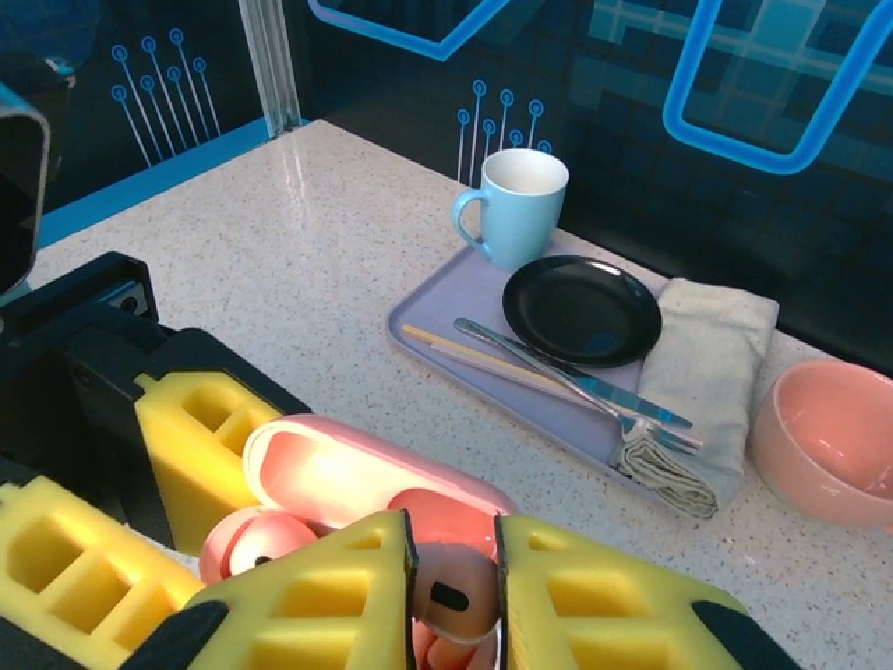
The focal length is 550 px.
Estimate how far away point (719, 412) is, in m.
0.437
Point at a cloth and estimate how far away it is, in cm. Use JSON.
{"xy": [712, 367], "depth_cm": 46.7}
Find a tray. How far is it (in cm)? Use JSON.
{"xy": [447, 310], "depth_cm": 53.4}
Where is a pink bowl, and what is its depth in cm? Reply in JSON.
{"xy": [830, 440], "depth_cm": 42.5}
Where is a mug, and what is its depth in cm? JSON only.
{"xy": [519, 205], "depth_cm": 50.1}
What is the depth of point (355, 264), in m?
0.582
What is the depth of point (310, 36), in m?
0.721
